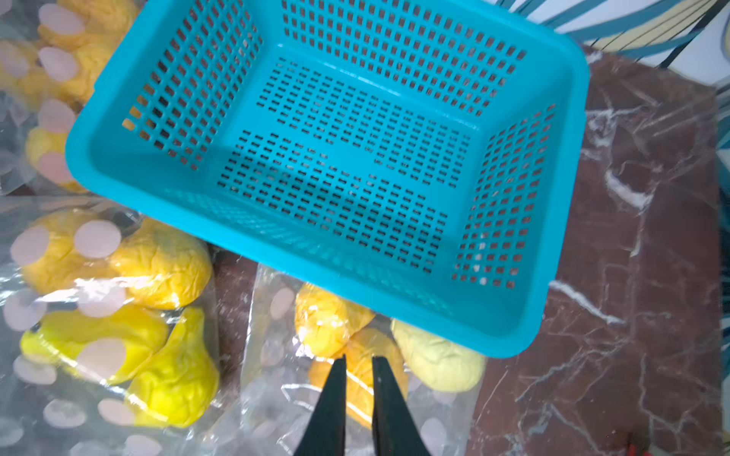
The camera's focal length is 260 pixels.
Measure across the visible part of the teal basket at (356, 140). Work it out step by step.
True size ≈ 36.1 cm
Edge pixels: (130, 31), (567, 213)
Size in the image = √((567 - 130)² + (213 - 31)²) = 473 px
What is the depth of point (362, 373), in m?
0.205
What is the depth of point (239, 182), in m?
0.292
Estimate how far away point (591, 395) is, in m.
0.280
